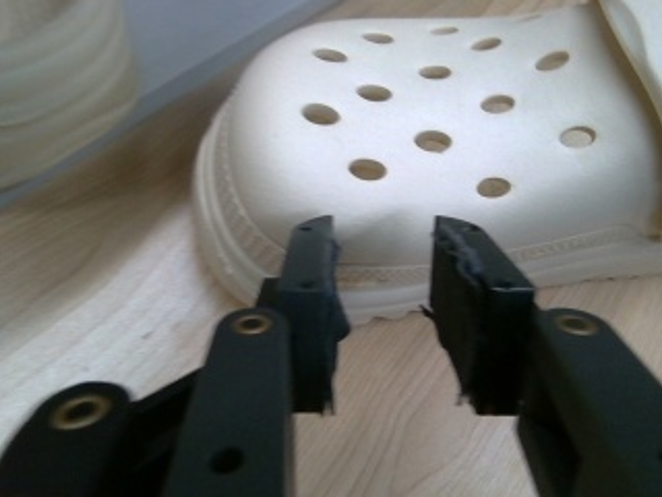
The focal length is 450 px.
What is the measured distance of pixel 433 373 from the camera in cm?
16.8

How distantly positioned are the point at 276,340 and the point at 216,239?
0.212 ft

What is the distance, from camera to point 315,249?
8.5 cm

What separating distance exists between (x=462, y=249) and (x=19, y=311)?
0.442ft

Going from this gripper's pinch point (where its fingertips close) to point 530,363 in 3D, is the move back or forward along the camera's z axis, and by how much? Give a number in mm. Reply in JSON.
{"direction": "back", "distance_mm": 39}

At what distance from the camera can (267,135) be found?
0.099 m

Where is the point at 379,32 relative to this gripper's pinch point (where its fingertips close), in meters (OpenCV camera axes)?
(0.002, -0.064, 0.017)

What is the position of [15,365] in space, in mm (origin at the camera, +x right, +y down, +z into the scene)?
(-94, 35, 135)

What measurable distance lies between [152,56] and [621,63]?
6.28 inches

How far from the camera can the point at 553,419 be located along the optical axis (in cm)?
6.6

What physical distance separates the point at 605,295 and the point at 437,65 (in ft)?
0.481

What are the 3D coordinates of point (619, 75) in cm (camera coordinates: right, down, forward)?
(7.0, -4.2, 10.6)

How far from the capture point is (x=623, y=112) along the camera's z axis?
10.3cm

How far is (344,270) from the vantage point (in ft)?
0.362

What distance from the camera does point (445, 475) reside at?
0.155 meters

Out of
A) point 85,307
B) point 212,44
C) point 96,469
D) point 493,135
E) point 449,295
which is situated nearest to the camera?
point 96,469

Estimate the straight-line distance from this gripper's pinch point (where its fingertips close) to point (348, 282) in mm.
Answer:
11

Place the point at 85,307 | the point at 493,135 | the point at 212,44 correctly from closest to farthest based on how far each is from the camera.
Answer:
1. the point at 493,135
2. the point at 85,307
3. the point at 212,44

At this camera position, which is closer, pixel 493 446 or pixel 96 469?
pixel 96 469

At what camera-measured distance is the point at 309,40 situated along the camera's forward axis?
0.118 metres

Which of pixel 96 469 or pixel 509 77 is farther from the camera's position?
pixel 509 77

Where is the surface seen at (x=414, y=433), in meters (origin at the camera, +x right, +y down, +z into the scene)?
(0.030, 0.066, 0.158)

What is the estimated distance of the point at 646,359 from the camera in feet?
0.645

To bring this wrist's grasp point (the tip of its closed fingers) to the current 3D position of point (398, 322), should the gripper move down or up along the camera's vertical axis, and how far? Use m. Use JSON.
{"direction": "down", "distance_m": 0.026}

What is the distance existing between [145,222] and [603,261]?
6.27 inches

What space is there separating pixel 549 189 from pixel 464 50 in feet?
0.157

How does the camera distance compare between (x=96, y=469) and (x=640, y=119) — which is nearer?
(x=96, y=469)
